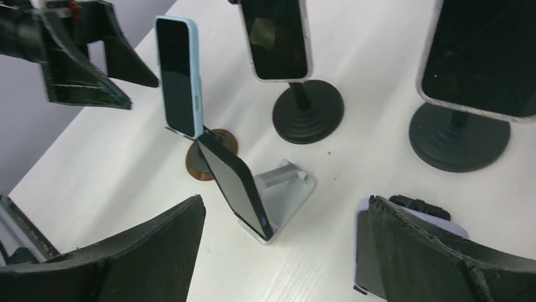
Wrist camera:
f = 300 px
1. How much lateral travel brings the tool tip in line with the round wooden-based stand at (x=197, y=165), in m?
left 0.144 meters
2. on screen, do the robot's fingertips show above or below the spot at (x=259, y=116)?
below
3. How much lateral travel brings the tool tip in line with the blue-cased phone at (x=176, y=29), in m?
left 0.132 meters
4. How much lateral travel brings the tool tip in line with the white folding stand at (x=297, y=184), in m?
right 0.014 meters
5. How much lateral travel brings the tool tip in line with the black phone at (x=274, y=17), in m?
left 0.013 meters
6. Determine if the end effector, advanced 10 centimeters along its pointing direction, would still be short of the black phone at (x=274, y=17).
yep
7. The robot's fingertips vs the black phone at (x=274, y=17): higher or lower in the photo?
lower
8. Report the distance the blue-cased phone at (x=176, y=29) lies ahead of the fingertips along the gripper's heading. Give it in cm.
27.1 centimeters
